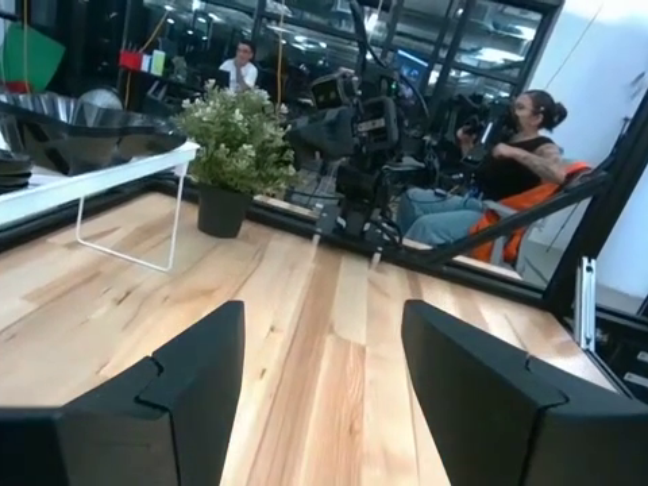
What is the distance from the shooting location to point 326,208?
0.783m

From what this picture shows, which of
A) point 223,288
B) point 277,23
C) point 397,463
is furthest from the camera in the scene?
point 277,23

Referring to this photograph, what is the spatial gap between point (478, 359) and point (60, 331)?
0.388 metres

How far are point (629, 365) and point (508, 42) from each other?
350.0cm

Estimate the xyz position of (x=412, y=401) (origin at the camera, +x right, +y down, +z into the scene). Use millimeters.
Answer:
(82, 149, 417)

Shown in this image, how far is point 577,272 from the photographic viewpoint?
717 millimetres

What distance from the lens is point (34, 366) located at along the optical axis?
0.317 m

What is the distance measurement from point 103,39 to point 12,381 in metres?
4.941

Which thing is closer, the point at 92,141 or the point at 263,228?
the point at 92,141

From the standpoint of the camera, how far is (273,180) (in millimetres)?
593

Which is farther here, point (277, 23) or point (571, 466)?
point (277, 23)

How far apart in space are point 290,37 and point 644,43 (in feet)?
8.896

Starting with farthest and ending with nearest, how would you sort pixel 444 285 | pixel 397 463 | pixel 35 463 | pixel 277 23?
pixel 277 23 → pixel 444 285 → pixel 397 463 → pixel 35 463

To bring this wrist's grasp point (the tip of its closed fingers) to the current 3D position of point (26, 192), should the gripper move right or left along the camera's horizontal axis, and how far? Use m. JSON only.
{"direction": "left", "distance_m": 0.164}

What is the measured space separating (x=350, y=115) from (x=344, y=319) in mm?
270

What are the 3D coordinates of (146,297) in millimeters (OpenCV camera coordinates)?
(-189, 58, 450)

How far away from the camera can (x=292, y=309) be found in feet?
1.693

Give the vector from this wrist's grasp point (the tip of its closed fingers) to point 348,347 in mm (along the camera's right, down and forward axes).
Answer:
(25, 92, 365)

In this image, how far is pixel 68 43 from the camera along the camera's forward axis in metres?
4.386

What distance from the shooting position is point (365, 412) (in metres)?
0.382

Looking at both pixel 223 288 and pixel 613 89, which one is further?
pixel 613 89

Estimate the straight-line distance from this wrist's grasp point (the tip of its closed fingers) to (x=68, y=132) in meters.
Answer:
0.239

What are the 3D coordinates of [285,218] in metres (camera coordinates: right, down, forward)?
(-0.070, -0.044, 0.776)

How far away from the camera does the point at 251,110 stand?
1.920 ft

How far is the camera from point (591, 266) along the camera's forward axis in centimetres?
70.8

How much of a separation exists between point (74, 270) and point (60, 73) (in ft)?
16.884

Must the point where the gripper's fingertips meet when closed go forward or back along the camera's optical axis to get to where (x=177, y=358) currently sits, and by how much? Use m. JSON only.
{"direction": "back", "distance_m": 0.038}
